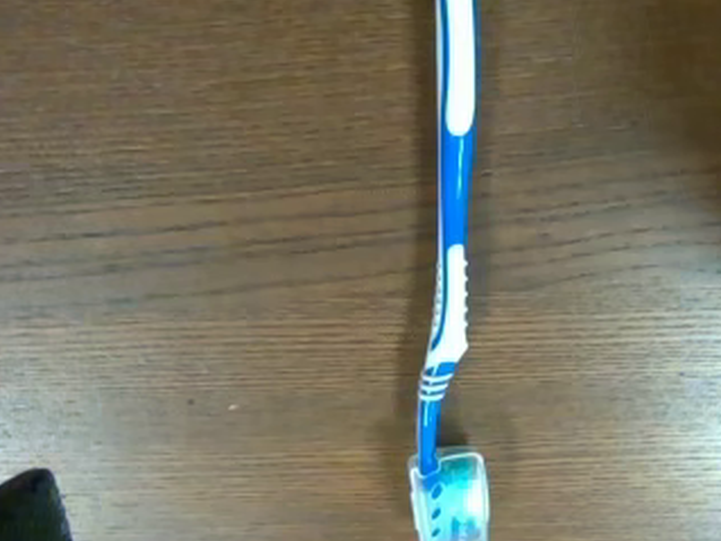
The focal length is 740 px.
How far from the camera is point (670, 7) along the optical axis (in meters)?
0.182

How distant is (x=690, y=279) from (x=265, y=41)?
0.140m

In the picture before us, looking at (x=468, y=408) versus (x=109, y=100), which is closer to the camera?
(x=109, y=100)

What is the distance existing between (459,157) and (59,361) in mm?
139

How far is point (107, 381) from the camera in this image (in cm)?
23.9

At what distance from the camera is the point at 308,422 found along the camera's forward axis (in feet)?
0.790

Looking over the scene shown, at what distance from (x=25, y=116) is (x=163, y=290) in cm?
6.0

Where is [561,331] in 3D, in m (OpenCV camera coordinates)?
(0.062, 0.019, 0.223)

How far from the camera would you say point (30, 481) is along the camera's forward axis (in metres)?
0.093

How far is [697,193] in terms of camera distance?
202 millimetres

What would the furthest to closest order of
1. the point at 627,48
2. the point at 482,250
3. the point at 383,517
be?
the point at 383,517
the point at 482,250
the point at 627,48

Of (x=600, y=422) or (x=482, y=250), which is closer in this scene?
(x=482, y=250)

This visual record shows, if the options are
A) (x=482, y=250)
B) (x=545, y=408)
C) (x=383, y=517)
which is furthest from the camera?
(x=383, y=517)

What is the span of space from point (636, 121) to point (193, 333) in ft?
0.473

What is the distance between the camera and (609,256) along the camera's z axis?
212 millimetres

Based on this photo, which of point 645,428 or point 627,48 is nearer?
point 627,48

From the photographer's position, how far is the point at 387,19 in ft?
0.619

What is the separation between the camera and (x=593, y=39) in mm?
187

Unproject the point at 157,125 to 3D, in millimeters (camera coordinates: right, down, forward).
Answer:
(-55, -39, 204)

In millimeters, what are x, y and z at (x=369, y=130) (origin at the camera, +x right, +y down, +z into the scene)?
(3, -38, 201)

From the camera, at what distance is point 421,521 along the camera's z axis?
0.239m

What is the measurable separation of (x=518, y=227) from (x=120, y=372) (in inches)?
5.14

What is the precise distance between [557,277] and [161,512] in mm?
156
